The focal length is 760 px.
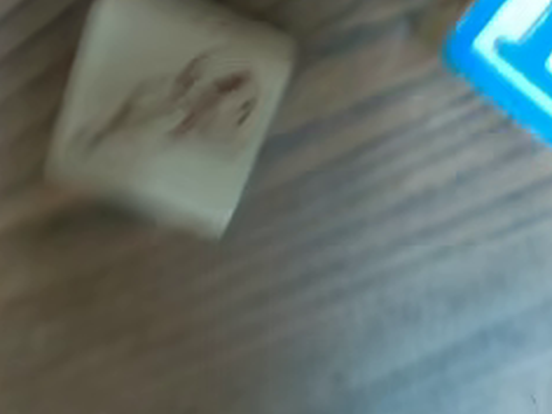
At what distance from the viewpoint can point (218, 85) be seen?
0.383ft

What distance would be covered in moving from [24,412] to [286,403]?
0.194 feet

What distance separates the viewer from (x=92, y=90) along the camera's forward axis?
0.12 m

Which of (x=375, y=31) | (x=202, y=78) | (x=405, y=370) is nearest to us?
(x=202, y=78)

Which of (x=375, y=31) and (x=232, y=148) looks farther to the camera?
(x=375, y=31)

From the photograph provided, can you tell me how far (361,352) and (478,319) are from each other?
0.03 metres

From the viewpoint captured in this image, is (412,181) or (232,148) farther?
(412,181)

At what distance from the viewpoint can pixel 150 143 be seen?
119mm

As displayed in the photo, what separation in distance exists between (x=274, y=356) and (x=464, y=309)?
0.04m

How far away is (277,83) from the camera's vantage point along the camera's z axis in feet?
0.39

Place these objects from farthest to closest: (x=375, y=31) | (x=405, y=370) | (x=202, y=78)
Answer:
(x=405, y=370) → (x=375, y=31) → (x=202, y=78)

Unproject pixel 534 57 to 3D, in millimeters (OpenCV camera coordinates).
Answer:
(39, -22, 112)

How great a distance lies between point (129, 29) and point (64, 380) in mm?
89

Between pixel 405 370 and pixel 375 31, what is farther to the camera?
pixel 405 370

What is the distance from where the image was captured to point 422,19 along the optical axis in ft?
0.46

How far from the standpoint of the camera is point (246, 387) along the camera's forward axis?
0.553 ft

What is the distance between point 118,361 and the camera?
167mm

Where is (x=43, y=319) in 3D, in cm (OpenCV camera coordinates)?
(-4.9, 2.4, 16.4)

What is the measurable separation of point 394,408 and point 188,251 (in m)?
0.06

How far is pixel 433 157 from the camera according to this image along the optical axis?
149 millimetres

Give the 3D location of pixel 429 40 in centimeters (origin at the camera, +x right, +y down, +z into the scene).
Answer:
(2.9, -3.1, 14.2)

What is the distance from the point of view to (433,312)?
6.33 inches

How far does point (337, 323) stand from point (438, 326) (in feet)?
0.07
